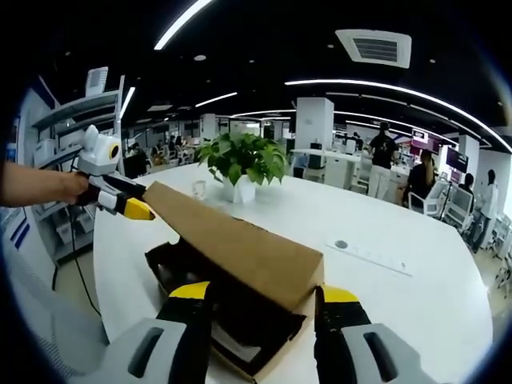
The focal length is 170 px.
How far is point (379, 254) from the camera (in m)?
0.396
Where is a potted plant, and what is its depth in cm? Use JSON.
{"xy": [248, 159], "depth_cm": 61.6}
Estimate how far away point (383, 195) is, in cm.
229.0
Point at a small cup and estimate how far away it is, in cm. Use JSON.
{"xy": [198, 186], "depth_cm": 72.2}
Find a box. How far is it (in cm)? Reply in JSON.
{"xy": [266, 275], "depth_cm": 10.2}
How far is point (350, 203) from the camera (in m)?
0.745
